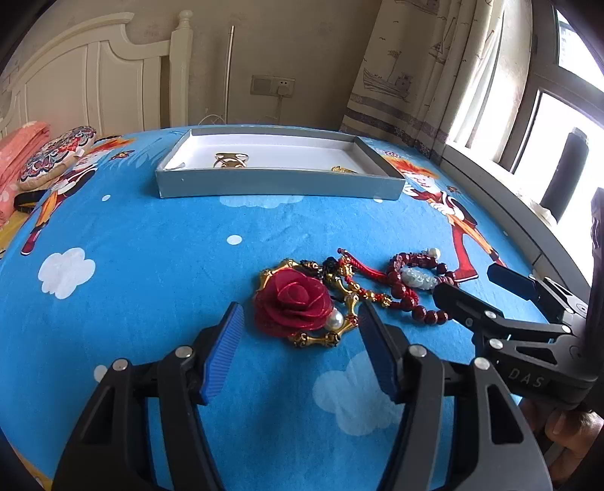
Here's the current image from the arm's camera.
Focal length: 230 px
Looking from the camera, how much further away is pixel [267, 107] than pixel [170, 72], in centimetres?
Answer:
25.4 centimeters
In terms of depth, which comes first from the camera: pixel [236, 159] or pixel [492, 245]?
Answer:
Pixel [236, 159]
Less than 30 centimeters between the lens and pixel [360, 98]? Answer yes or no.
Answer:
No
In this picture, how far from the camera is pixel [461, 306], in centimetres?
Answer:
11.1 centimeters
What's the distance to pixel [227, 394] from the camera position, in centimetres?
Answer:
10.4 centimeters
